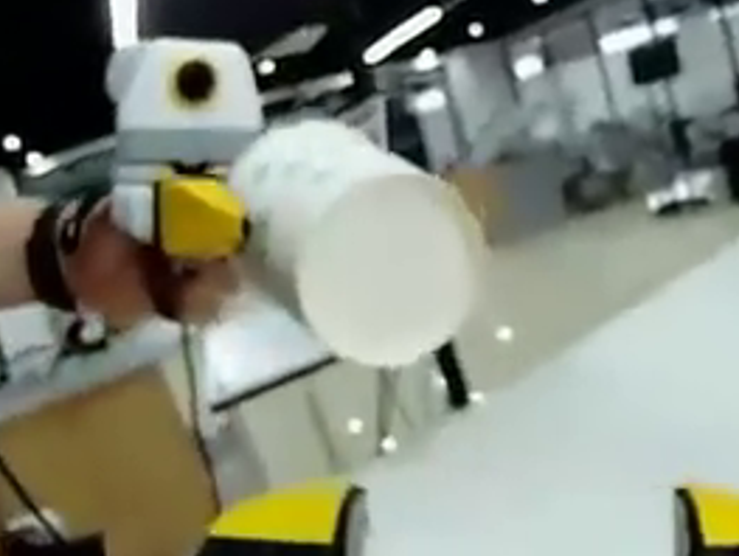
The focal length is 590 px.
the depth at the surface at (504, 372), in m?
2.777 m
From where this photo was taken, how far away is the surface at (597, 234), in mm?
4746 mm
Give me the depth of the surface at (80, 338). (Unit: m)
2.100 m
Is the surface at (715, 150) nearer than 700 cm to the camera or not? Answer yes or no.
Yes
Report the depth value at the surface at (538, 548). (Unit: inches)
17.2 in
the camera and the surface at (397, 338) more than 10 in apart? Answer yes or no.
No
